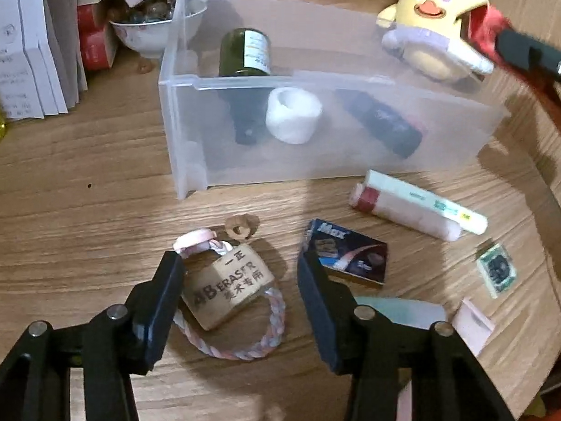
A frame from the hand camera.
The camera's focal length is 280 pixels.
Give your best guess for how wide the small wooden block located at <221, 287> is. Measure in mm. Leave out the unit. 22
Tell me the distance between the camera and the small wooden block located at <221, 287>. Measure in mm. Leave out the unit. 118
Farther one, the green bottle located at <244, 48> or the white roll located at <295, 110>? green bottle
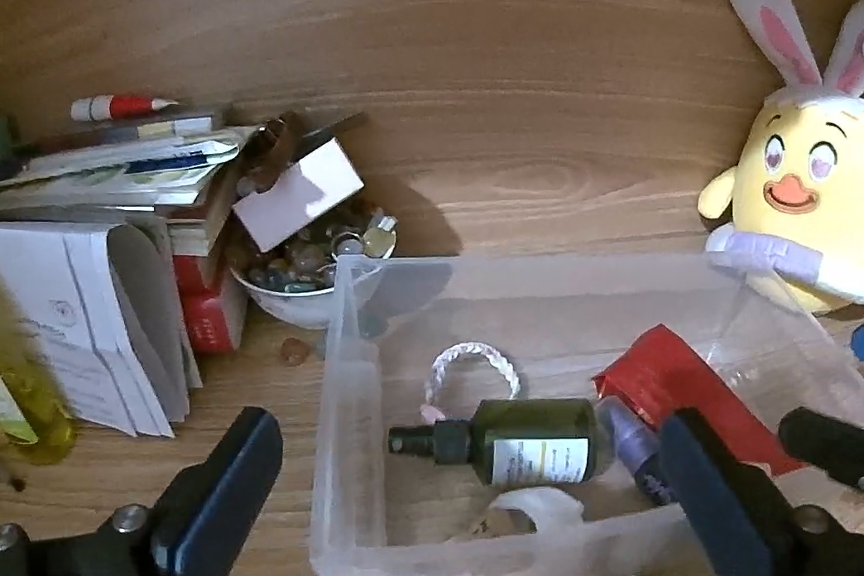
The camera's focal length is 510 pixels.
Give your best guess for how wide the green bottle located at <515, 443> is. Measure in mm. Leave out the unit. 39
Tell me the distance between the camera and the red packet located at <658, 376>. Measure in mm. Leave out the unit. 263
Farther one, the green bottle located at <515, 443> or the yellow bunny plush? yellow bunny plush
